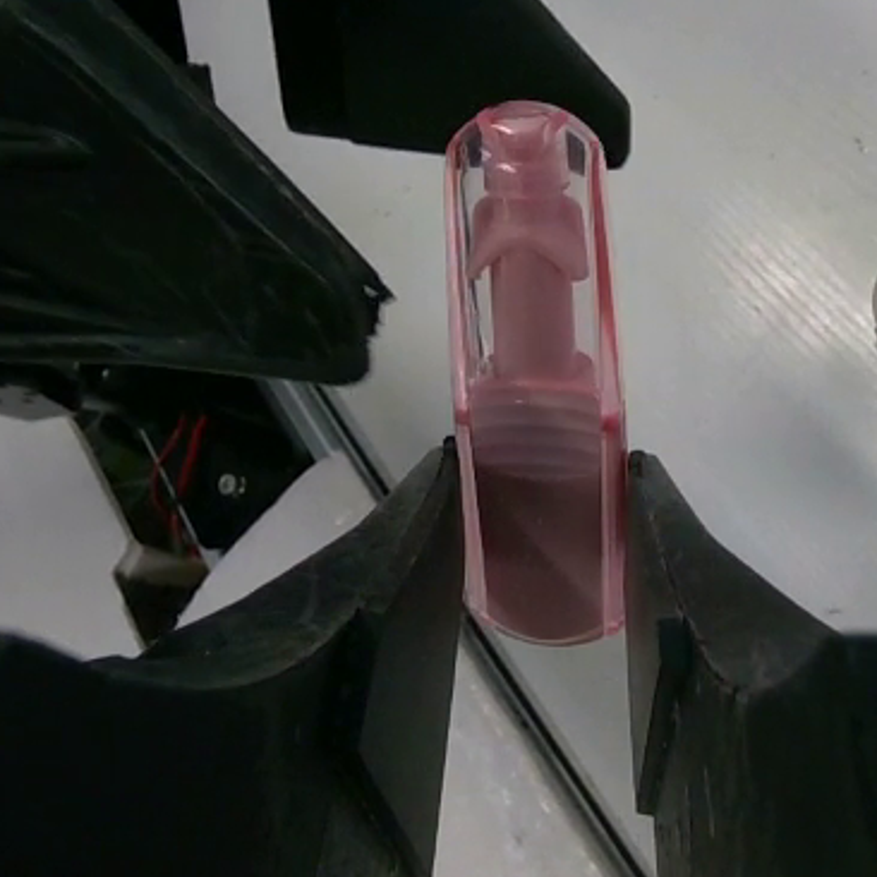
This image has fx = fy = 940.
### How wide does the pink marker measure?
About 23 mm.

